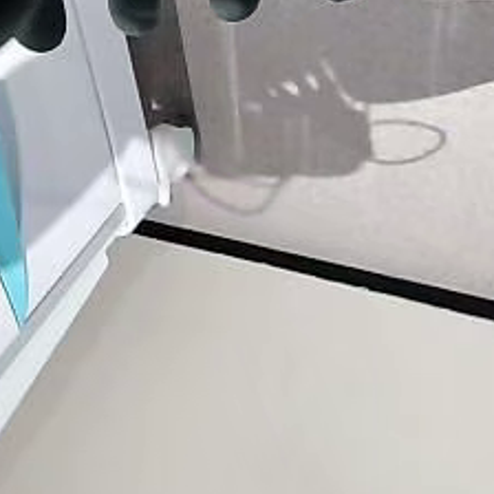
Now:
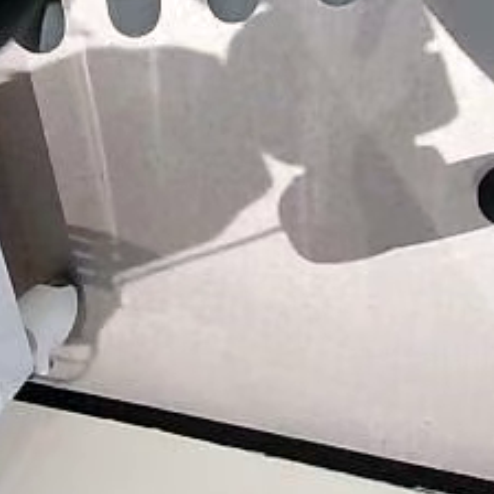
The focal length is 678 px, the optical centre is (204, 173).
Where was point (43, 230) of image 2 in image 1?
[169, 74]
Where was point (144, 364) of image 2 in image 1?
[254, 205]
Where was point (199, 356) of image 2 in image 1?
[310, 198]
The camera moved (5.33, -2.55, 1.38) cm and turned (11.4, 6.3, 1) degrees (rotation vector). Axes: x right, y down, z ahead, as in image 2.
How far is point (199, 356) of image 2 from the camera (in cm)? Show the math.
Match in image 1: (310, 198)
Lens distortion: small
With the camera's turn undone = (310, 198) rotated by (-11.4, -6.3, -1) degrees = (238, 334)
Parallax in x = 238 - 199 = 39 px
Pixels from centre = 238 - 204 = 34 px
Depth = (focal length * move right - pixels from centre * move ahead) / parallax = (678 * 5.33 - 34 * 1.38) / 39 = (3613.74 - 46.92) / 39 = 3566.82 / 39 = 91.5 cm
